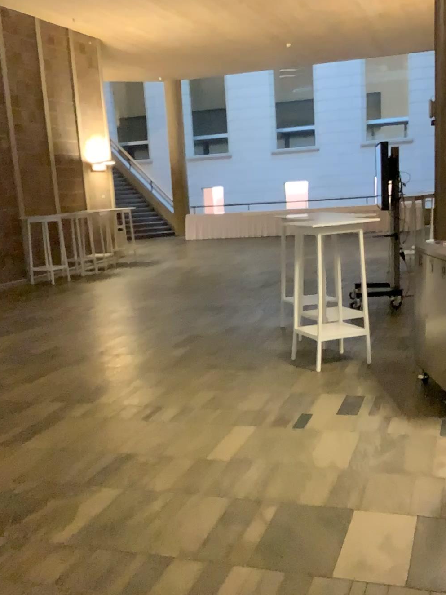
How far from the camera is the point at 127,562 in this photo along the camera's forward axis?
293 centimetres

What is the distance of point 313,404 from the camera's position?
487 cm

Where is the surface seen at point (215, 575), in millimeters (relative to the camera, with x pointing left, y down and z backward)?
(29, 1099, -2785)

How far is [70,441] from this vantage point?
174 inches

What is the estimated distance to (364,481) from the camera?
3595 millimetres

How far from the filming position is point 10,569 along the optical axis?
9.65 ft

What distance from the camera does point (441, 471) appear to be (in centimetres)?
367

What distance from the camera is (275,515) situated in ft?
10.7

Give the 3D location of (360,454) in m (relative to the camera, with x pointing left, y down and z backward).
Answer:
(-0.76, 0.87, -3.96)

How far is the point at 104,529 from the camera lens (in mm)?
3240

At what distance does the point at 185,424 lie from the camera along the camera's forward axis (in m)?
4.62
